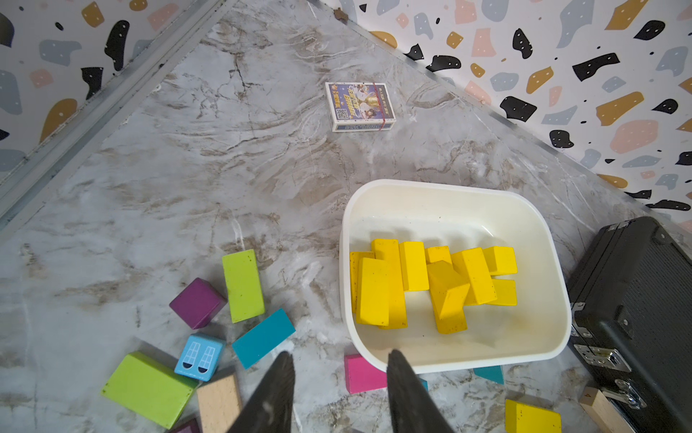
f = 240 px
Planning a pinch grasp on the short yellow block at [373, 272]: how wide is it in cm? approx. 3.0 centimeters
Planning a pinch grasp on the small teal cube at [198, 363]: how wide is it in cm? approx. 3.0 centimeters
